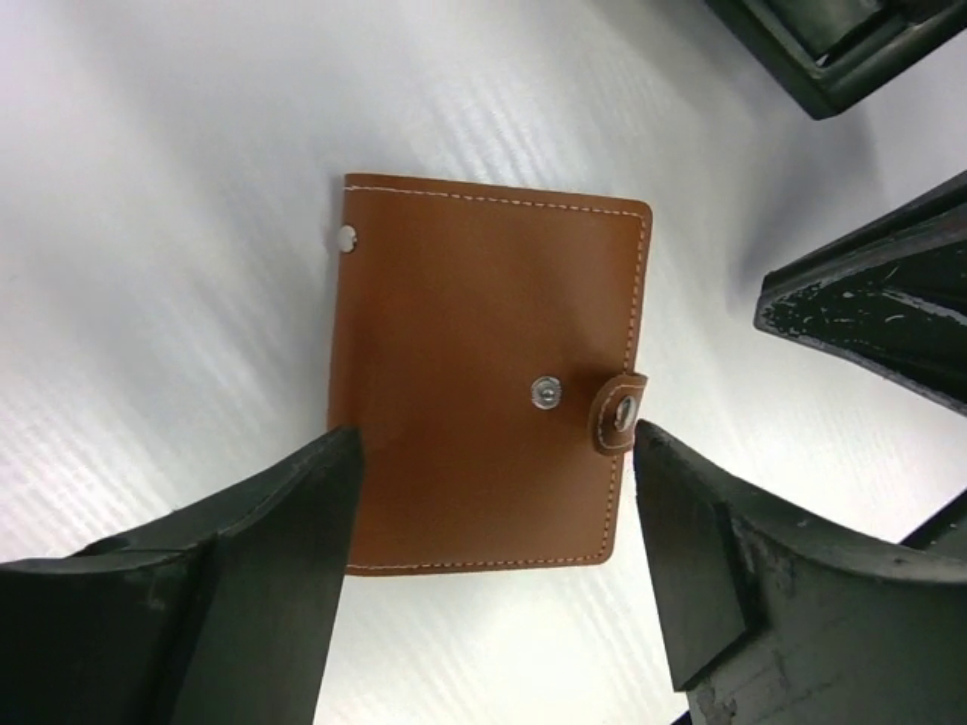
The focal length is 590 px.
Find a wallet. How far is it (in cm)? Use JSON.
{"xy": [485, 381], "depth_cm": 15.9}
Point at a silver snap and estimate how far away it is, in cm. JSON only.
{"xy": [546, 391], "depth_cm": 16.4}
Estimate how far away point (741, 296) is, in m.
0.195
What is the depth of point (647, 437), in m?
0.135
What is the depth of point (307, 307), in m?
0.153
